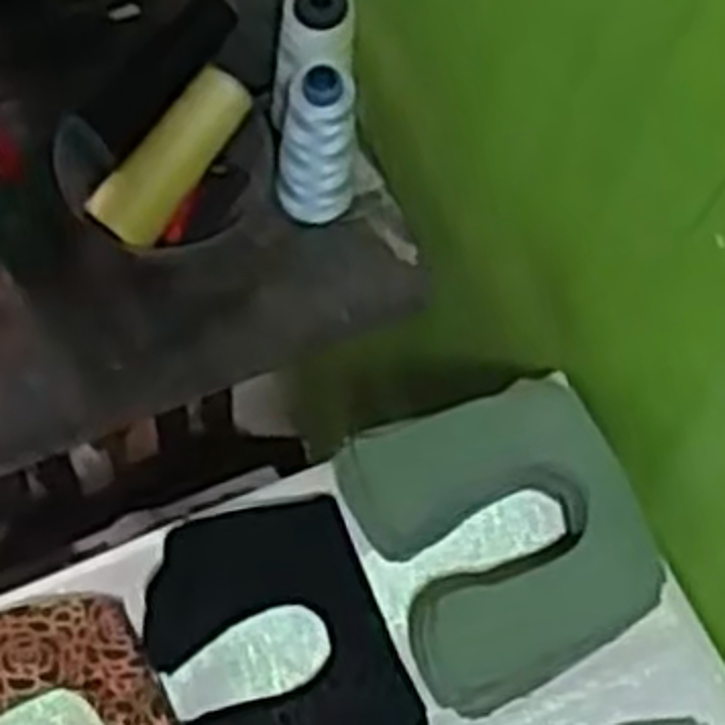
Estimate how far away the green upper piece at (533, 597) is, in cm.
72.6
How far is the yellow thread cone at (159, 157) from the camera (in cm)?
80.0
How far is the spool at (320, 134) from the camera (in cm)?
79.6
